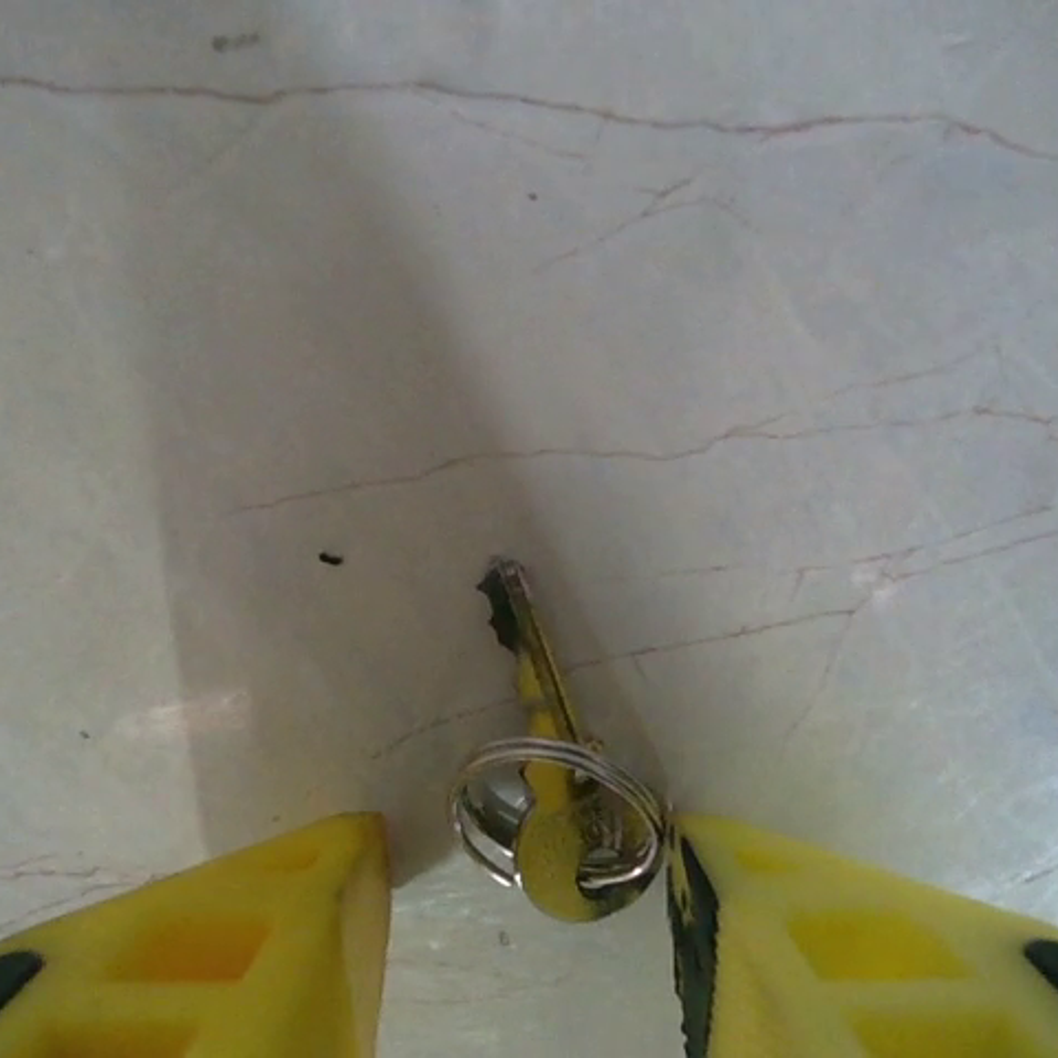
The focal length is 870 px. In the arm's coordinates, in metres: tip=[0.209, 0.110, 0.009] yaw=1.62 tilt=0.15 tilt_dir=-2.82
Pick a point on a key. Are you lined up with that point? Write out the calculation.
Key: at (545, 702)
Going straight down, the gripper lands at: (525, 858)
Error right in the picture ≈ 0.002 m
Error up in the picture ≈ 0.019 m
Picture right, in the arm's axes = (cos(yaw), sin(yaw)) = (cos(1.62), sin(1.62)) = (-0.049, 0.999)
Picture up, in the arm's axes = (-sin(yaw), cos(yaw)) = (-0.999, -0.049)
Move = error right * picture right + error up * picture up = 0.002 * (-0.049, 0.999) + 0.019 * (-0.999, -0.049) = (-0.019, 0.001) m
New position = tip + move = (0.209, 0.110) + (-0.019, 0.001) = (0.190, 0.111) m
Length of the move = sqrt((-0.019)^2 + 0.001^2) = 0.019 m
Lined up (within 0.02 m)? 0.019 < 0.02, so yes
